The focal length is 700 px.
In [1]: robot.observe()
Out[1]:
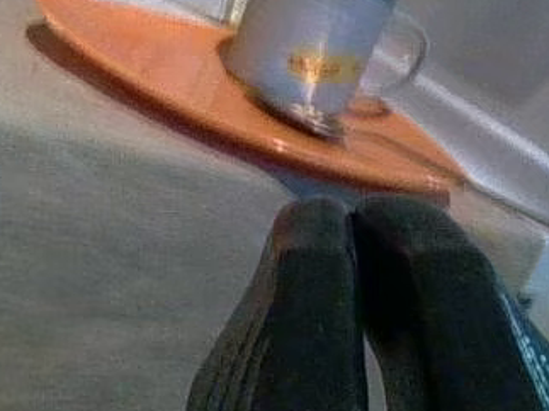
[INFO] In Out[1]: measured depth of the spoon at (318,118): 34.2 cm
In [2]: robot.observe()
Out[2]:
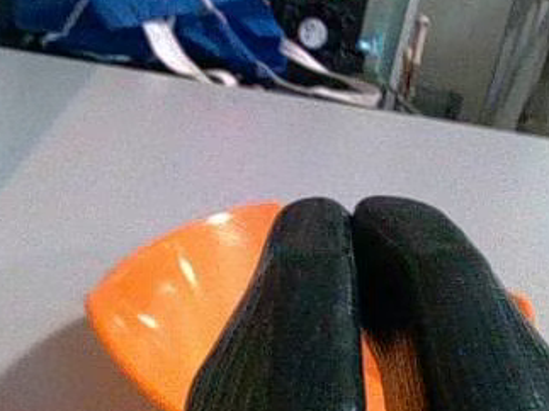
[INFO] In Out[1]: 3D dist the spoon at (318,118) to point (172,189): 11.2 cm
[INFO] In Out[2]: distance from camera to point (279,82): 90.8 cm
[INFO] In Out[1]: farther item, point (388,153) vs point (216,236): point (388,153)
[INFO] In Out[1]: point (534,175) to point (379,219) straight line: 31.6 cm
